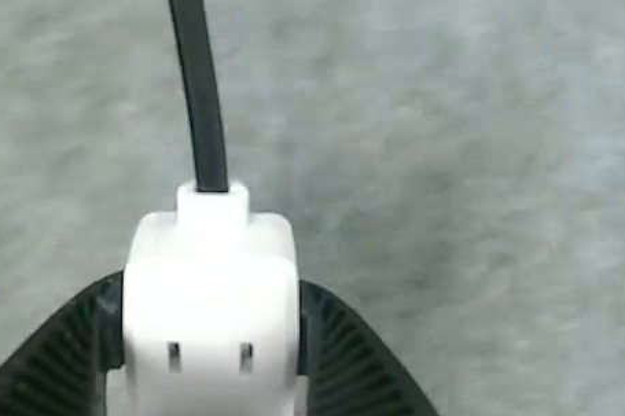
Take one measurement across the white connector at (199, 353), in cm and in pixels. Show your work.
Physical size ≈ 3.1 cm
Edge pixels: (125, 353), (297, 353)
Size in pixels = 297 − 125 = 172 px
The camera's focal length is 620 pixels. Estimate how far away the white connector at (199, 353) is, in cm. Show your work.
Distance = focal length × physical size / size in pixels = 620 × 3.1 / 172 = 11.2 cm
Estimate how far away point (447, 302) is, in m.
0.248
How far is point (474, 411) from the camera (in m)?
0.268
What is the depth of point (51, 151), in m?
0.192
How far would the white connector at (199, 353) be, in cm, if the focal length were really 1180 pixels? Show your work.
Distance = focal length × physical size / size in pixels = 1180 × 3.1 / 172 = 21.3 cm
